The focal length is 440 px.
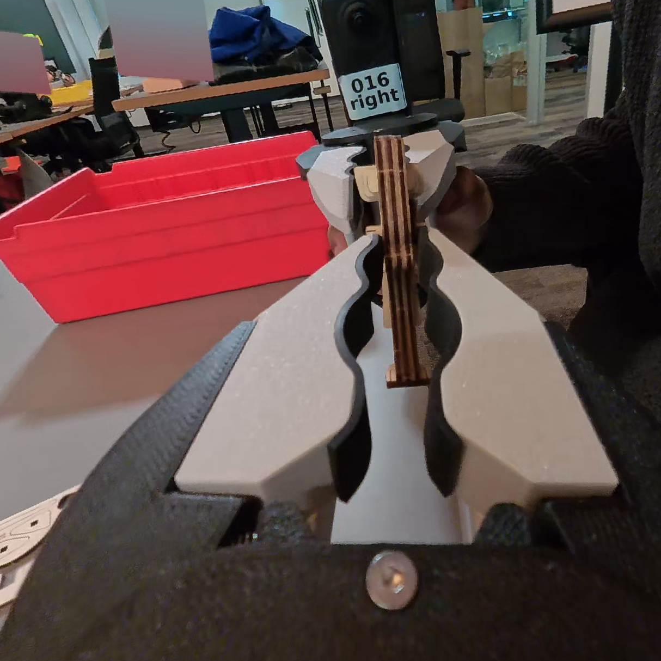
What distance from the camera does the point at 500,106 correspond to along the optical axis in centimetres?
387.8

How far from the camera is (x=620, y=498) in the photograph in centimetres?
6.0

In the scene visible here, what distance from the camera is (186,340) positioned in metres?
0.399

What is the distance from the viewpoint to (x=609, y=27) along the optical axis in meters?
2.144

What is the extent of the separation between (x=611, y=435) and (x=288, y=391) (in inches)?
2.17

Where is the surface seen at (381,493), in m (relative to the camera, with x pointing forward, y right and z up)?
(0.237, 0.028, -0.083)

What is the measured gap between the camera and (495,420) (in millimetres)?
73

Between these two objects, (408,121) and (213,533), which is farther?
(408,121)

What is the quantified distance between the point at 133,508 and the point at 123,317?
423mm

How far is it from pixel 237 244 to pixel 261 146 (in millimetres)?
203

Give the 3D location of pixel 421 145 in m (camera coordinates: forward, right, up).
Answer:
(0.198, 0.044, 0.089)

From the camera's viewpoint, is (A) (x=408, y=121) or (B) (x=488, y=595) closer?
(B) (x=488, y=595)

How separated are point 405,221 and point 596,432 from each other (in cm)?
8.5

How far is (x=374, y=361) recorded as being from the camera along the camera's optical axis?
32.1 centimetres

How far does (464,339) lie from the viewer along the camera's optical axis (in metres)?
0.088

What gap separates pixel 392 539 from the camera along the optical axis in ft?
0.710

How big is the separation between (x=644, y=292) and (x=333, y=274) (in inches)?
11.25

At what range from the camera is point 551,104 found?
147.60 inches

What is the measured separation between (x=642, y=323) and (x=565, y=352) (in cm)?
24.8

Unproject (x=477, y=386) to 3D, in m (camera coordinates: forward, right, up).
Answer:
(0.078, 0.027, -0.010)
